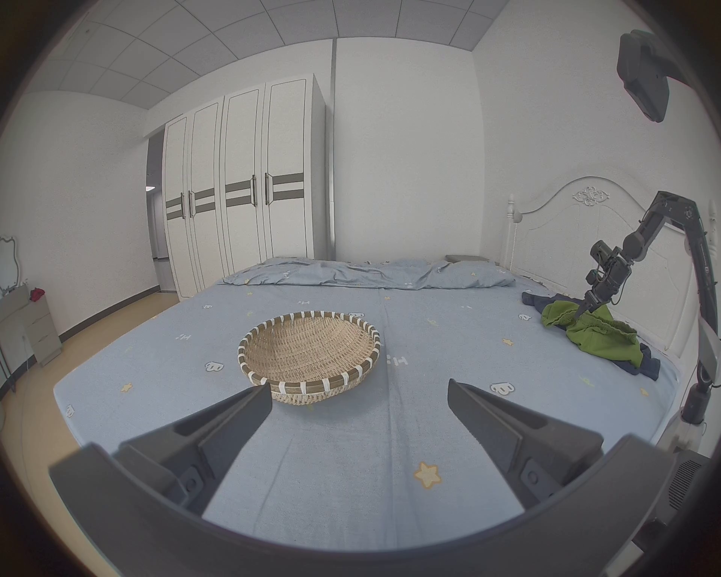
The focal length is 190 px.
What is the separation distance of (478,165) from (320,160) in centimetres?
153.6

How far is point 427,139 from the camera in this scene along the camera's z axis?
1539mm

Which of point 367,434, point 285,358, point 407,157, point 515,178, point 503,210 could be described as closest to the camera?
point 367,434

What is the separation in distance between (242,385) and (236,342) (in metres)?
0.176

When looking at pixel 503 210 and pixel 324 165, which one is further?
pixel 324 165

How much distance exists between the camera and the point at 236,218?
4.364 ft

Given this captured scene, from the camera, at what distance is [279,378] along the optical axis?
1.112ft

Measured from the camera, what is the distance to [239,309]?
64.8 cm

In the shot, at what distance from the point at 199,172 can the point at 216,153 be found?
22.1cm

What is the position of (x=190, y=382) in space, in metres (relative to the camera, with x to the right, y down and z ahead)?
(-0.350, 0.195, 0.300)

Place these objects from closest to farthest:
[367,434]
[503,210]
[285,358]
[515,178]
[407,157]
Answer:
[367,434]
[285,358]
[515,178]
[503,210]
[407,157]

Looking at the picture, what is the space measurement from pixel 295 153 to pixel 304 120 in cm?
26.1

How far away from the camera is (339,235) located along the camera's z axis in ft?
6.141

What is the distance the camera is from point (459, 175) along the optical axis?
1629mm

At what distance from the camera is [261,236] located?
138.0cm

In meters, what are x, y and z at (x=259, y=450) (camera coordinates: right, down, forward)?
(-0.139, 0.225, 0.204)

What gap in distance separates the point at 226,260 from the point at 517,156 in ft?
8.117

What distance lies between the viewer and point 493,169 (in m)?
1.422

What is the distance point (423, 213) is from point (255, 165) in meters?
1.517

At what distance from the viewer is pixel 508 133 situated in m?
1.068

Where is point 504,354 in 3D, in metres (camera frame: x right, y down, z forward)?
(0.362, 0.162, 0.401)

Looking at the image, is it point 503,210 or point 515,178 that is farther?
point 503,210
